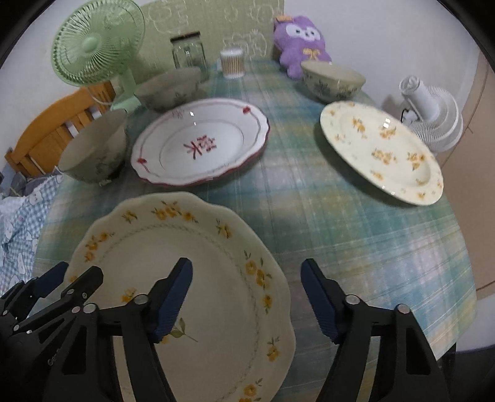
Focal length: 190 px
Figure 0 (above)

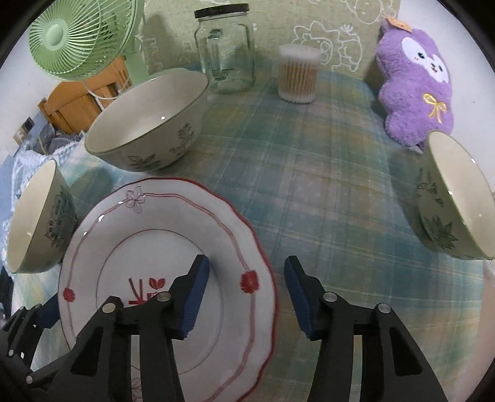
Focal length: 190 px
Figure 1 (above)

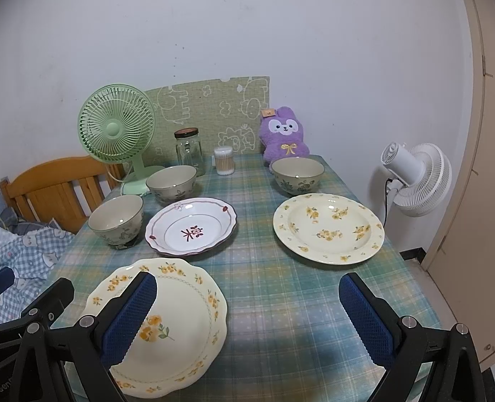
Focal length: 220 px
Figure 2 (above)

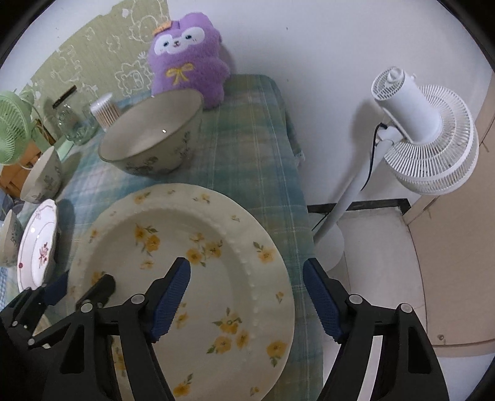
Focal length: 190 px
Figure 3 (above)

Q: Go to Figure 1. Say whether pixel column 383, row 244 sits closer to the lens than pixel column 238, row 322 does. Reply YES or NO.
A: NO.
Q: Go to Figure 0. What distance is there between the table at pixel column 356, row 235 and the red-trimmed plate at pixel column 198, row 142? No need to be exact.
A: Going straight from the table at pixel column 356, row 235 to the red-trimmed plate at pixel column 198, row 142 covers 22 centimetres.
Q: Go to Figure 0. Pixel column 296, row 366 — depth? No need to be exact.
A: In camera coordinates, pixel column 296, row 366 has a depth of 11 centimetres.
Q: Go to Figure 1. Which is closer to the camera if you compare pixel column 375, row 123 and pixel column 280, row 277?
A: Of pixel column 375, row 123 and pixel column 280, row 277, the one in front from the camera's view is pixel column 280, row 277.
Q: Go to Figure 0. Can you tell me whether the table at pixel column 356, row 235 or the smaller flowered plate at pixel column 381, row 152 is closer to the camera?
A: Of the two, the table at pixel column 356, row 235 and the smaller flowered plate at pixel column 381, row 152, the one nearest the camera is the table.
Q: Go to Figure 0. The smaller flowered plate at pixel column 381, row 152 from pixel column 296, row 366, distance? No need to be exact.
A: The vector from the smaller flowered plate at pixel column 381, row 152 to pixel column 296, row 366 has a length of 28 centimetres.
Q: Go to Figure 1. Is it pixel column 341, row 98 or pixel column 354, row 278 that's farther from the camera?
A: Between pixel column 341, row 98 and pixel column 354, row 278, the one lying at greater depth is pixel column 341, row 98.
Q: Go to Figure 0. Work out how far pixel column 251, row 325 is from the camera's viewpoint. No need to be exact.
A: The range from the camera to pixel column 251, row 325 is 12 centimetres.
